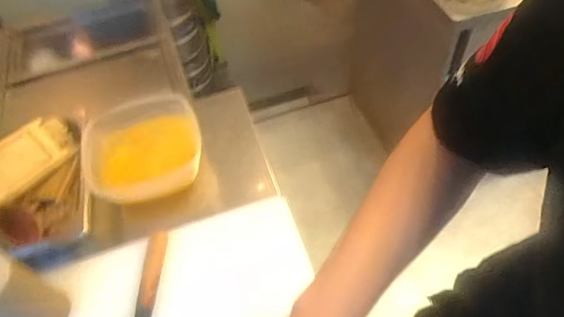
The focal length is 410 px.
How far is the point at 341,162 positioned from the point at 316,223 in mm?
393

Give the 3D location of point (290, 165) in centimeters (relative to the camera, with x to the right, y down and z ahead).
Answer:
(3.8, 3.1, 177.4)

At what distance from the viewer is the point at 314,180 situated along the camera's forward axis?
71.11 inches

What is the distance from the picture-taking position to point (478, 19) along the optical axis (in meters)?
1.050

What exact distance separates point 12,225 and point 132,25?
94.1cm

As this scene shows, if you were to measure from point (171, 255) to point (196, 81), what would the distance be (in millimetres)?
1670

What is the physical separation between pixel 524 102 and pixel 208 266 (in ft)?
1.472

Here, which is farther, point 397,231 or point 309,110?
point 309,110

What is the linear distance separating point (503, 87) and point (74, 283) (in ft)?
1.811

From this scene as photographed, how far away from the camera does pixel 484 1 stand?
104.7 centimetres

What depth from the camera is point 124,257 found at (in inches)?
22.94

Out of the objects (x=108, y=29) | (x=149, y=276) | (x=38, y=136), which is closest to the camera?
(x=149, y=276)

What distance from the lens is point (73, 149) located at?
700mm

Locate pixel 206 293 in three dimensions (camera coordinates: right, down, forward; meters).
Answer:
(-0.108, 0.193, 0.589)

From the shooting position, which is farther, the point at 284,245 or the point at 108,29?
the point at 108,29

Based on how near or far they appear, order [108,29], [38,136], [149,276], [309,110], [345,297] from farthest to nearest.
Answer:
[309,110] → [108,29] → [38,136] → [149,276] → [345,297]

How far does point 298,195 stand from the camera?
1735mm

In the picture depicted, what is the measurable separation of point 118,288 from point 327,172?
1.352 meters

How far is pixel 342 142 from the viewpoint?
6.411ft

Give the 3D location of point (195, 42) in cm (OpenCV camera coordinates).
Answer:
(-44.7, -60.0, 213.3)

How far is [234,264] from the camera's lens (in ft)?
1.986

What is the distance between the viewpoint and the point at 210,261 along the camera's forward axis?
1.972 feet

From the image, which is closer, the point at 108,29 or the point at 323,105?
the point at 108,29
